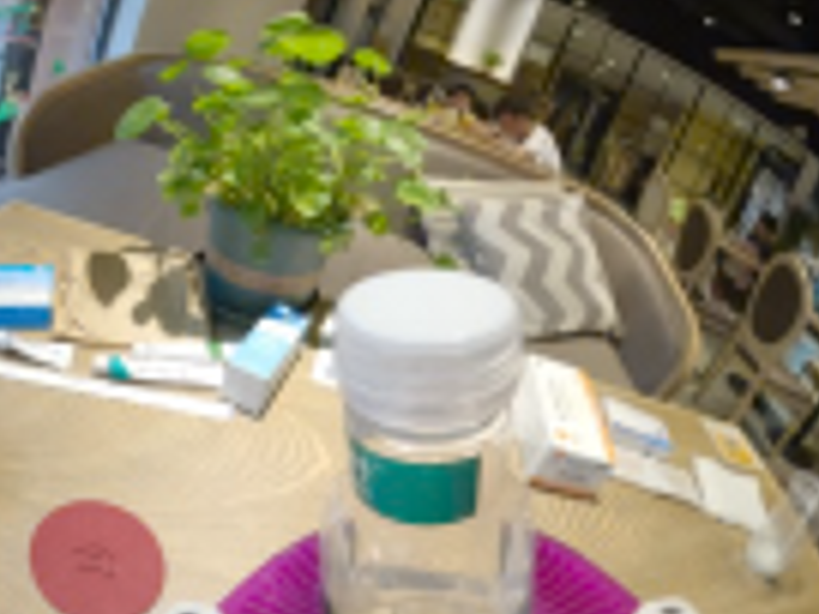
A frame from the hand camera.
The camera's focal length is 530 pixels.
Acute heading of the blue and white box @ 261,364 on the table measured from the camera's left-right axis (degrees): 78
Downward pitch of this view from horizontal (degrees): 26
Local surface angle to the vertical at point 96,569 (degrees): 90
